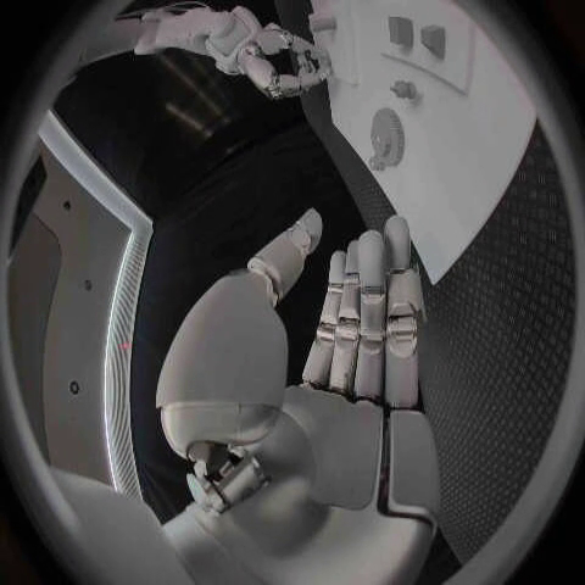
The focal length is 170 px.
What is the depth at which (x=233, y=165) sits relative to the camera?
1638 millimetres

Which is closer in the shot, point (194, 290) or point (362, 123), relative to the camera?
point (362, 123)

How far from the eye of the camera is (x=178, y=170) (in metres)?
1.56

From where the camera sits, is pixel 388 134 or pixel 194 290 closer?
pixel 388 134

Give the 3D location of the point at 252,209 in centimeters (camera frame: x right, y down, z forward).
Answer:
(-34.4, -54.2, 125.4)

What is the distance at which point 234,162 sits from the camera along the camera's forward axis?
1.65 m

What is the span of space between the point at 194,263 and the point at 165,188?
1.34 metres

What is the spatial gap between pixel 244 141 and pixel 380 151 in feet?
6.62

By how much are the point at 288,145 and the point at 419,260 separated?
1760mm

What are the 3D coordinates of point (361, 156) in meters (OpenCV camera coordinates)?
(0.127, -0.210, 0.266)

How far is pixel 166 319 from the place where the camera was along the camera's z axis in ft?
3.78

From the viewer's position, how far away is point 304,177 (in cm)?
123.0

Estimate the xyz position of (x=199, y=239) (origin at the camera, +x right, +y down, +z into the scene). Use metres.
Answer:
(-0.876, -0.389, 1.338)

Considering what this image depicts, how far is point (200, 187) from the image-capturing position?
5.607ft

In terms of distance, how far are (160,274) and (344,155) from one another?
1844mm

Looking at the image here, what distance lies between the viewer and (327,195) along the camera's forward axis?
3.505 ft

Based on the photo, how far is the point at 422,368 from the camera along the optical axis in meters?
0.24

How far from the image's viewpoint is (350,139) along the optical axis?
28.3 cm

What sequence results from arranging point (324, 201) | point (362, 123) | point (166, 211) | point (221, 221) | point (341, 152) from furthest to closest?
point (166, 211) > point (221, 221) > point (324, 201) > point (341, 152) > point (362, 123)

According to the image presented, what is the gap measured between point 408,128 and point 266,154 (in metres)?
1.79

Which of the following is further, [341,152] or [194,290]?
[194,290]

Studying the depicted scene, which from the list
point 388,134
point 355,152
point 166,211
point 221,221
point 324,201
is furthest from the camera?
point 166,211

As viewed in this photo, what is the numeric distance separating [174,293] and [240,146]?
58.53 inches
